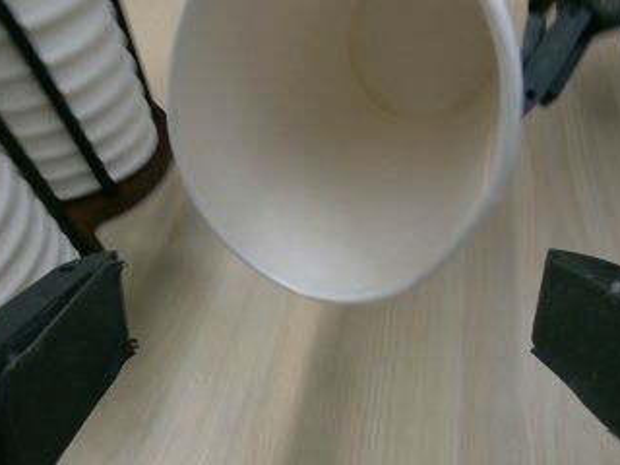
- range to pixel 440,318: 19.1cm
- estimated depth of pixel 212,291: 20.1cm
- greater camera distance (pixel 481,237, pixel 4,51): pixel 481,237
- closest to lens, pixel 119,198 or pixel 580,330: pixel 580,330
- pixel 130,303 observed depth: 19.9cm
